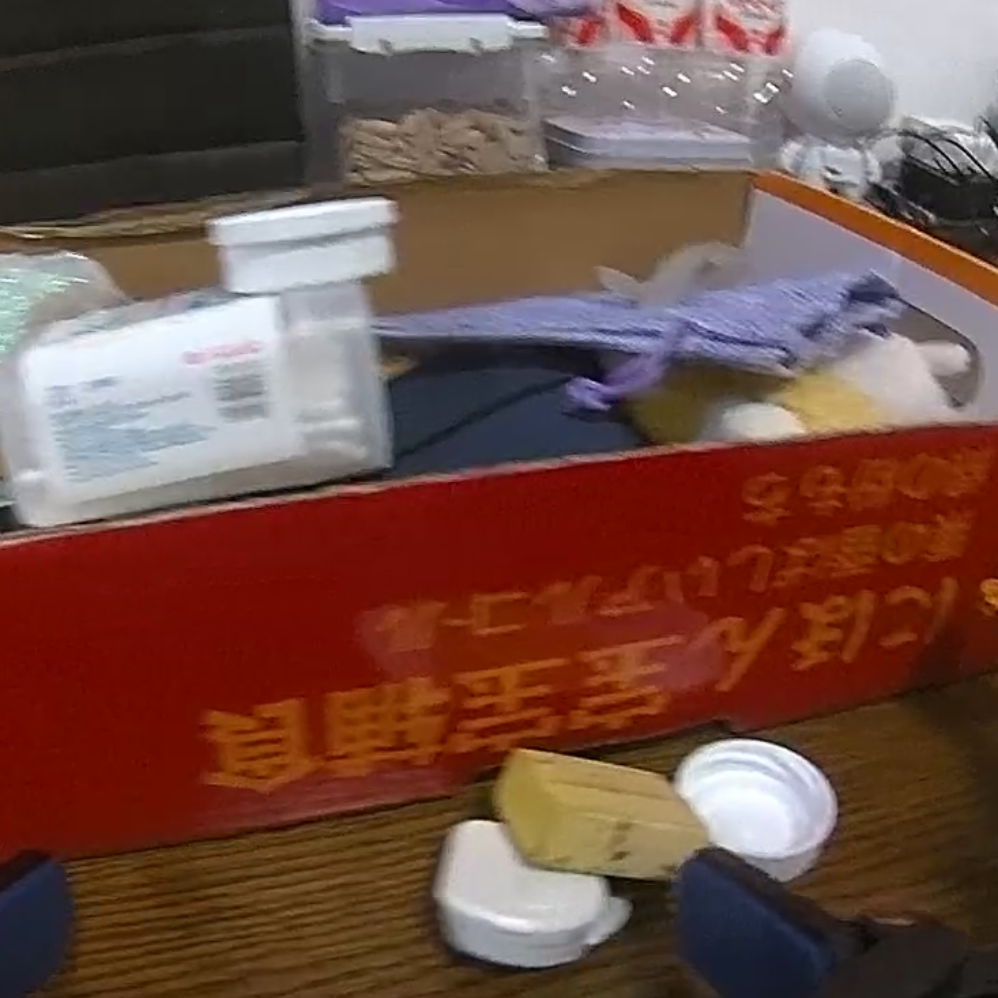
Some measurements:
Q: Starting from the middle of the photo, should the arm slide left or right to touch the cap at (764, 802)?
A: right
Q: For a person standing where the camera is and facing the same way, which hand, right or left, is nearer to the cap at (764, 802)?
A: right
